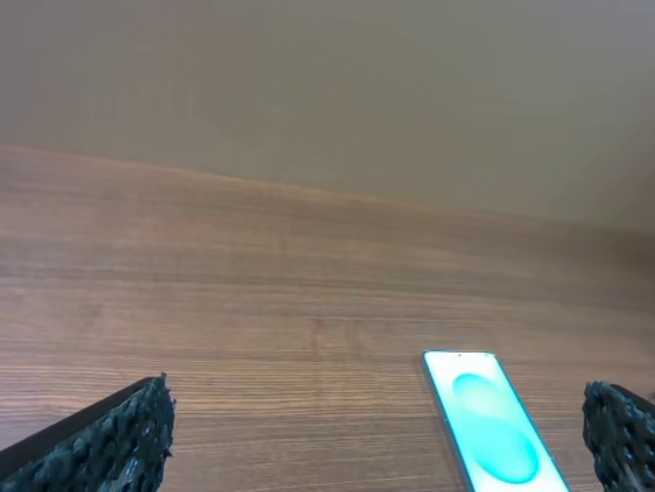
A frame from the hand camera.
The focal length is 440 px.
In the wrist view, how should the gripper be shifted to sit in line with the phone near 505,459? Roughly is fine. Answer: right 82 mm, down 192 mm
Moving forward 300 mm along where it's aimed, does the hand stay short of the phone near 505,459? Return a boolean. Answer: false
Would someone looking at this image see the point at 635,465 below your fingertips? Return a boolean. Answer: true
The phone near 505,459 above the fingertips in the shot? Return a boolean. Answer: false
